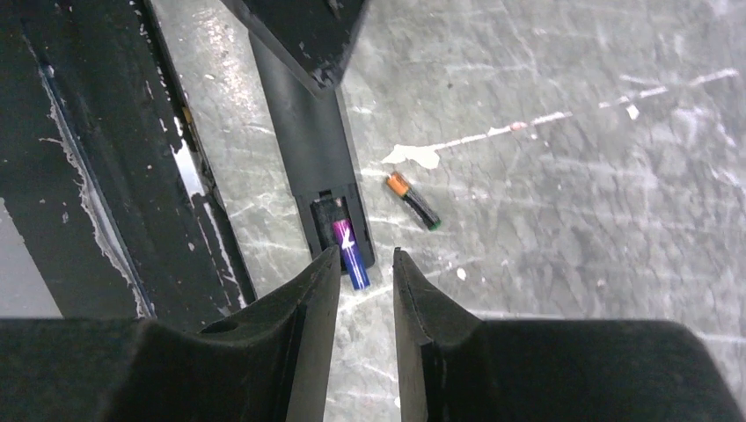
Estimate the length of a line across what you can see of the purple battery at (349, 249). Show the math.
Physical span ≈ 4.3 cm
Edge pixels: (340, 221), (362, 288)
Span in pixels = √((362 - 340)² + (288 - 221)²) = 71 px
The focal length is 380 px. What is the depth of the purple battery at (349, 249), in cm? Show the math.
Depth = focal length · physical span / span in pixels = 380 · 4.3 / 71 = 23.0 cm
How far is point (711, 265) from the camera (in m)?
0.252
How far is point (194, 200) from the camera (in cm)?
23.4
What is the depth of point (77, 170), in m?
0.222
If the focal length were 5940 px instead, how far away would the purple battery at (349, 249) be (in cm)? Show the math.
Depth = focal length · physical span / span in pixels = 5940 · 4.3 / 71 = 359.7 cm
